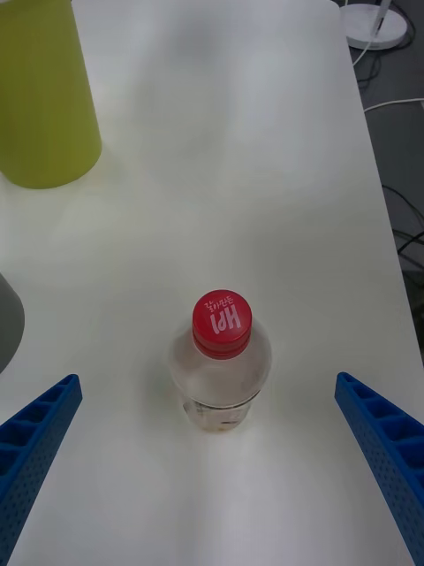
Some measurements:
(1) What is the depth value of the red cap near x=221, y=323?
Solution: Around 17.0 centimetres.
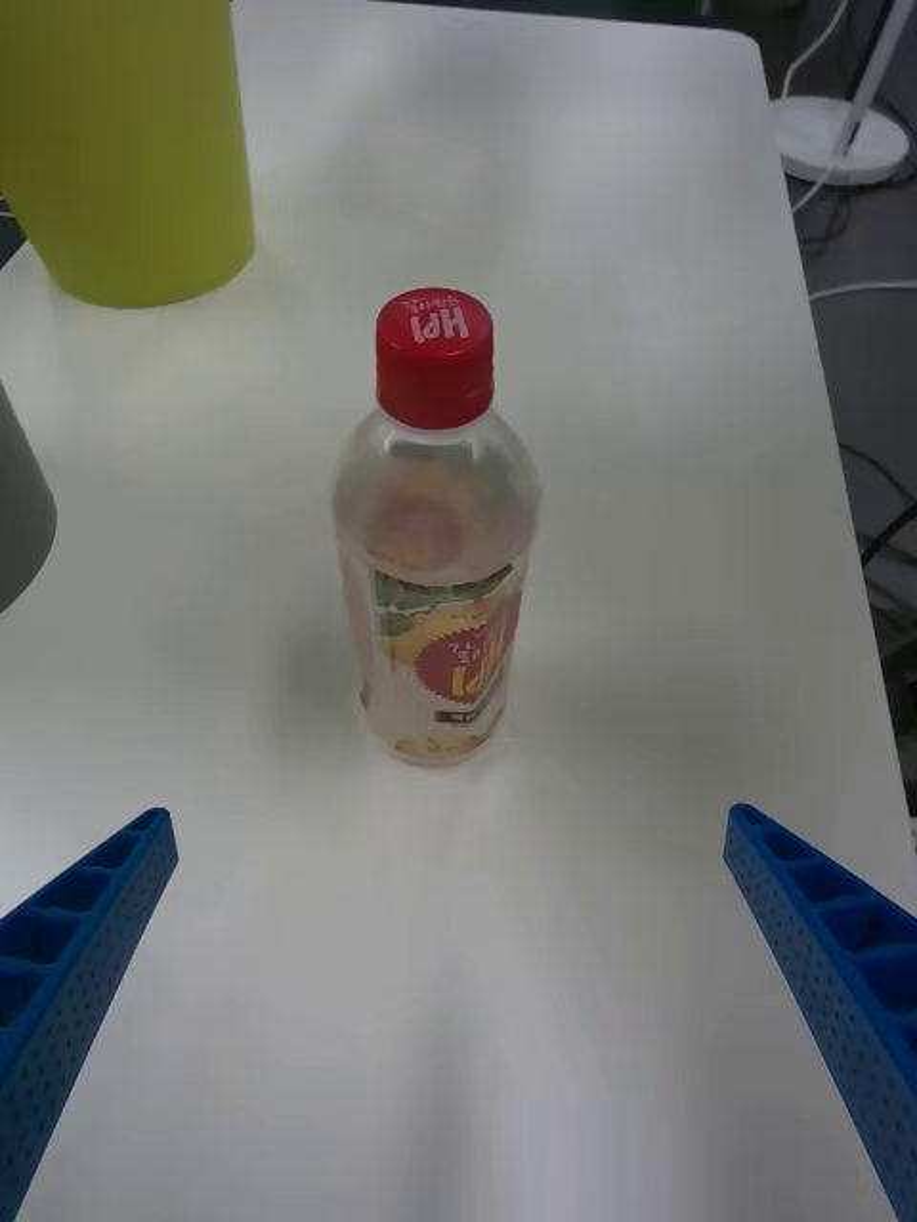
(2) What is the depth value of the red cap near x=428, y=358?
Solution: Around 18.0 centimetres.
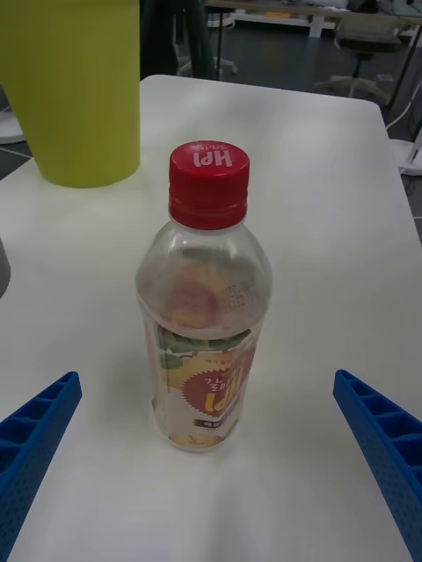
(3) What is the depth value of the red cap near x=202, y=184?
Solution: Around 11.9 centimetres.
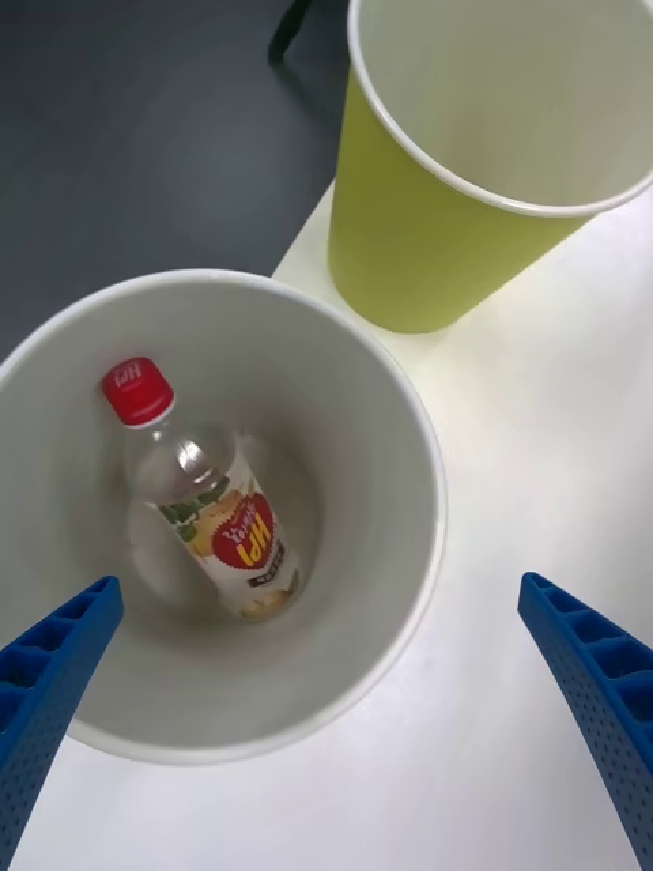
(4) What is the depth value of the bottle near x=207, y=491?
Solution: Around 29.3 centimetres.
